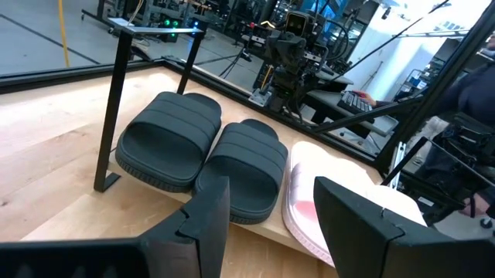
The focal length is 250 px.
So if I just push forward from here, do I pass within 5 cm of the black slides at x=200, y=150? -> no
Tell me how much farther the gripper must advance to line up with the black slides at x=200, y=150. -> Around 16.4 cm forward.
